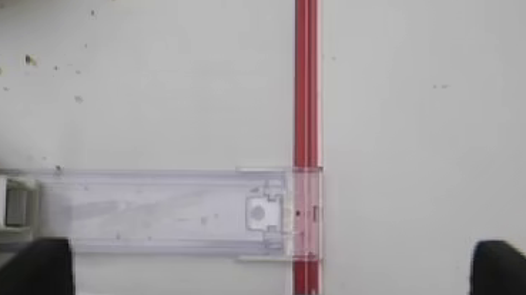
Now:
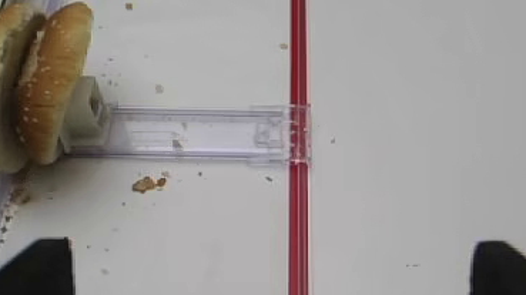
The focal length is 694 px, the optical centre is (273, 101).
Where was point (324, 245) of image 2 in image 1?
[337, 64]
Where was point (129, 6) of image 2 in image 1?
out of view
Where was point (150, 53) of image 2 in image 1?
out of view
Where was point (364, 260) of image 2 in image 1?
[385, 81]
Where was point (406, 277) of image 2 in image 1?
[435, 101]
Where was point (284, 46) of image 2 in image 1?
out of view
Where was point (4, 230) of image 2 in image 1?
out of view
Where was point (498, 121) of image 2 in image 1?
out of view
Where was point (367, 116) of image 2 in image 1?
out of view
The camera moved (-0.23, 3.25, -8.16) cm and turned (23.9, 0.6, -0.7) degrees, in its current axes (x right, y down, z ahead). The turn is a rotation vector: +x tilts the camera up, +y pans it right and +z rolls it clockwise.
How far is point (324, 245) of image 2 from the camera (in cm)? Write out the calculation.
Same point in image 1: (337, 64)
Lens distortion: small
With the camera's turn undone = (337, 64) rotated by (-23.9, -0.6, 0.7) degrees = (332, 366)
Disparity in y = 366 - 245 = 121 px
Pixels from centre = 366 - 101 = 265 px
Depth = (focal length · move down - pixels from centre · move ahead) / disparity = (694 · 3.25 - 265 · (-8.16)) / 121 = (2255.5 - (-2162.4)) / 121 = 4417.9 / 121 = 36.5 cm
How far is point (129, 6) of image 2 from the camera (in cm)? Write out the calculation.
Same point in image 1: out of view, so can't triangulate
Depth by eye ≈ 47.2 cm
